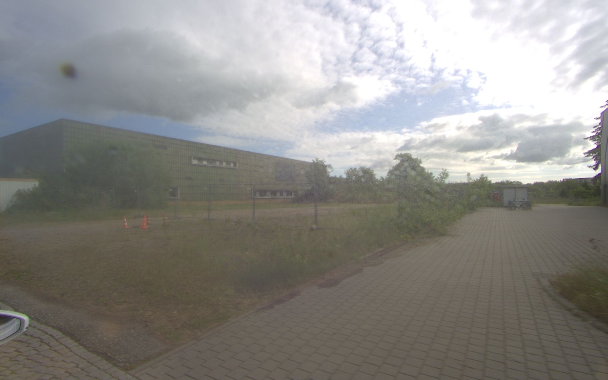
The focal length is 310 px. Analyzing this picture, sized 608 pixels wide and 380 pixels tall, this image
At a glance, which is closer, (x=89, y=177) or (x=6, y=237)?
(x=6, y=237)

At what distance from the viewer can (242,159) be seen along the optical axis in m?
62.8

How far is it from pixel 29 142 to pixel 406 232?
175 ft

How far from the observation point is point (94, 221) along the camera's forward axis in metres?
17.9

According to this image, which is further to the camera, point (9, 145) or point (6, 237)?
point (9, 145)

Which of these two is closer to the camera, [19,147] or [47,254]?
[47,254]

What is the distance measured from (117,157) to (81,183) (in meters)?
3.53

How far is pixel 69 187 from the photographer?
24.9 metres

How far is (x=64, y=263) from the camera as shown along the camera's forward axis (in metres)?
6.93

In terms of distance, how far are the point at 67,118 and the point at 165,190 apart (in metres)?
18.7

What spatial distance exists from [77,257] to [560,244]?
13.2 meters

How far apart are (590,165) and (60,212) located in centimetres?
9856

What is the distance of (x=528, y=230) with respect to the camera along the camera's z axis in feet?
40.9

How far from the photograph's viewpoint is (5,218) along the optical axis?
1793 centimetres

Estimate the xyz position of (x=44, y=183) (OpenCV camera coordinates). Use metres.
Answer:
(-21.29, -0.95, 25.50)

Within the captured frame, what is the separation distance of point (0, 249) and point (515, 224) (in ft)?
65.0

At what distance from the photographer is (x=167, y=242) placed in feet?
31.7

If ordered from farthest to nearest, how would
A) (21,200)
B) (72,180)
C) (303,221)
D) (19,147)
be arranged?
(19,147) → (72,180) → (21,200) → (303,221)

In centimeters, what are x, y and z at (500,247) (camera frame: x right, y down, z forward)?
(551, 139, 873)

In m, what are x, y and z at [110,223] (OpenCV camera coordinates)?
(-10.18, 1.40, 16.27)

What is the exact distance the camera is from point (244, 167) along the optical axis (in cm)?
6338

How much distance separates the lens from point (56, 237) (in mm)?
11174

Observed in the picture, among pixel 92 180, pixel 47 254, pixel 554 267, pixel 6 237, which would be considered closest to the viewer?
pixel 554 267
